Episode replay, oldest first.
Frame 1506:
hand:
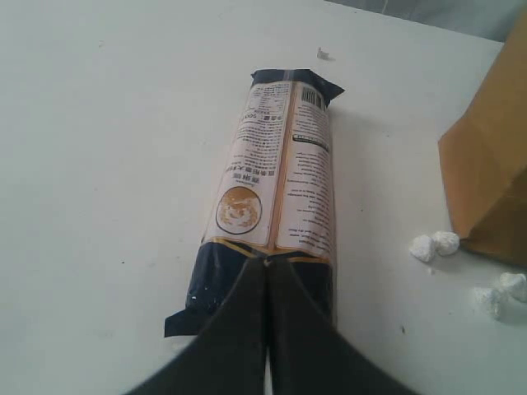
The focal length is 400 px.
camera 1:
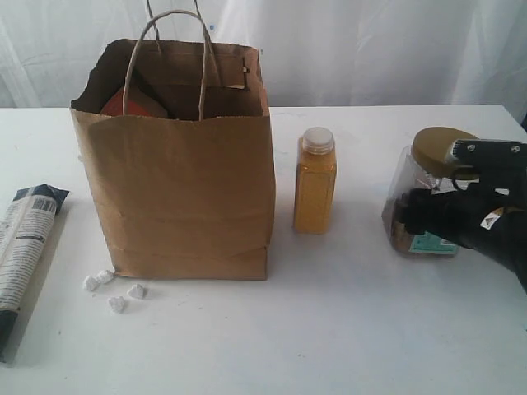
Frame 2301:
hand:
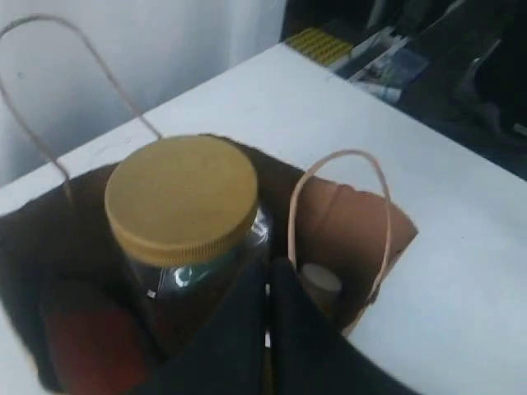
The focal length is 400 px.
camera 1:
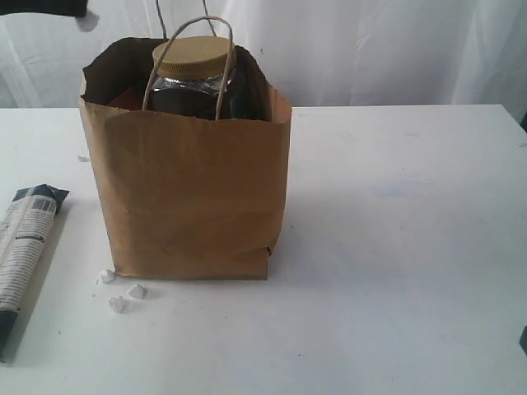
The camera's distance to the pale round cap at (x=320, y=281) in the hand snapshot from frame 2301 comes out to 35.4 centimetres.
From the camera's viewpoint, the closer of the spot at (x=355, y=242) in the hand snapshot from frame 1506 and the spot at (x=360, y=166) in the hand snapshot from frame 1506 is the spot at (x=355, y=242) in the hand snapshot from frame 1506.
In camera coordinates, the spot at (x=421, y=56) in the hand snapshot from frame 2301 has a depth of 288.8 centimetres.
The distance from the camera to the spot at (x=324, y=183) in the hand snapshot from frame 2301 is 31.7 centimetres.
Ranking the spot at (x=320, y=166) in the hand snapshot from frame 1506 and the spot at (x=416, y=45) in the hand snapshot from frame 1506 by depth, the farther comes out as the spot at (x=416, y=45) in the hand snapshot from frame 1506.
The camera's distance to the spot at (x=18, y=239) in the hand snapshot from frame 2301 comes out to 24.9 centimetres.
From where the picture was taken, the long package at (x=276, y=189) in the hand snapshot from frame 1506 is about 28.9 centimetres away.
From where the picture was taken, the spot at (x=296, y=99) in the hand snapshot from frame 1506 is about 36.8 centimetres away.
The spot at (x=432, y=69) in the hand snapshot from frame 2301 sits 276.0 centimetres from the camera.
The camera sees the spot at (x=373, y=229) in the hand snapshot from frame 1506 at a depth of 32.1 centimetres.
